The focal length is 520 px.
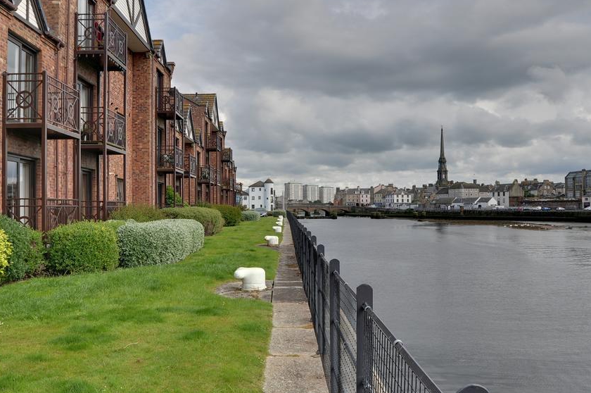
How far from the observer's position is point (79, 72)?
17.7m

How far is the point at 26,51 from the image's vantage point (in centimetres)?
1444

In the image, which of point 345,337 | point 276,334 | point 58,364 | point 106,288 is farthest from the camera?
point 106,288

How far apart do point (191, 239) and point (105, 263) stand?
4460 mm

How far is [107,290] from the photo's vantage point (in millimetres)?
9860

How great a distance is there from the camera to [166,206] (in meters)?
27.4

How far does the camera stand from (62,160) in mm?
16074

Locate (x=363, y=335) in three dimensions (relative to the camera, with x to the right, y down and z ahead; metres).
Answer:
(0.47, 0.96, 3.59)

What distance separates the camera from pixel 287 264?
51.9 feet

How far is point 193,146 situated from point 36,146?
25.6m

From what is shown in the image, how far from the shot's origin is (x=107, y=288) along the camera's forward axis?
10.1m

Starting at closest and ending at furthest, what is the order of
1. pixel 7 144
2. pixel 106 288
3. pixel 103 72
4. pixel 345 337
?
pixel 345 337, pixel 106 288, pixel 7 144, pixel 103 72

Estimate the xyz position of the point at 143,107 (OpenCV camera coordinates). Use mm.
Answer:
(-7036, -4105, 24122)

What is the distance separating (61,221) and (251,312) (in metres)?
8.97

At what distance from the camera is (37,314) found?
793 centimetres

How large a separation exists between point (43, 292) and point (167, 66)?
21709 millimetres

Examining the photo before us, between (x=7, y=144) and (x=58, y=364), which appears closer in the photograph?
(x=58, y=364)

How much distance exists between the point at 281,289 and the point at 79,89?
34.7ft

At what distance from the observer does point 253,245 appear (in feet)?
71.9

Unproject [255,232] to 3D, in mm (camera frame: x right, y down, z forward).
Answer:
(-2418, 2206, 31703)

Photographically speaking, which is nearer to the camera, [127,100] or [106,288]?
[106,288]

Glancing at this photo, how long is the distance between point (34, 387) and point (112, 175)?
1704cm

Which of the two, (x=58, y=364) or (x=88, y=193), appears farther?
(x=88, y=193)
